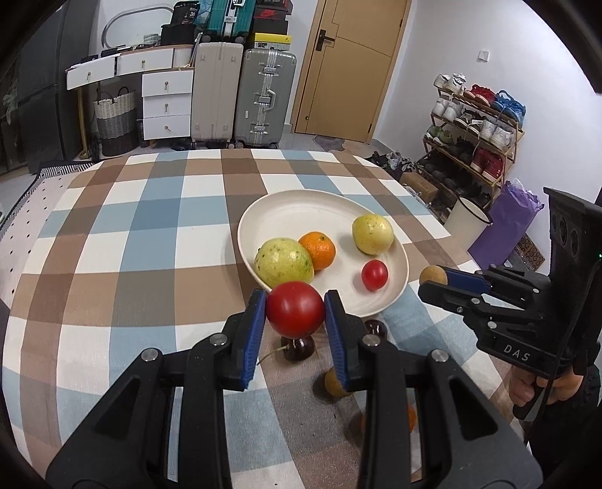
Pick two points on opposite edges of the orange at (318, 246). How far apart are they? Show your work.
True size: about 4.3 cm
Edge pixels: (310, 232), (329, 265)
Size in the image = sqrt((329 - 310)^2 + (265 - 232)^2) = 38 px
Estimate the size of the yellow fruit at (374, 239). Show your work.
True size: about 5.5 cm
Edge pixels: (366, 214), (379, 253)
Size in the image = sqrt((379 - 366)^2 + (253 - 214)^2) = 41 px
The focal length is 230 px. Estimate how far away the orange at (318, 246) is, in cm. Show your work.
Depth = focal length * true size / size in the image = 230 * 4.3 / 38 = 26.0 cm
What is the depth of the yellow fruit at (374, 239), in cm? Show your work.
Depth = focal length * true size / size in the image = 230 * 5.5 / 41 = 30.9 cm
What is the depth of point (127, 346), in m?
0.158
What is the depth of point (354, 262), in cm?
29.8
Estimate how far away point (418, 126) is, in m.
2.138
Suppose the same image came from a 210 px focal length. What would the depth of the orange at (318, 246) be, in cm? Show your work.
Depth = focal length * true size / size in the image = 210 * 4.3 / 38 = 23.8 cm
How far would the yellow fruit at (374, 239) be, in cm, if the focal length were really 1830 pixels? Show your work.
Depth = focal length * true size / size in the image = 1830 * 5.5 / 41 = 245.5 cm
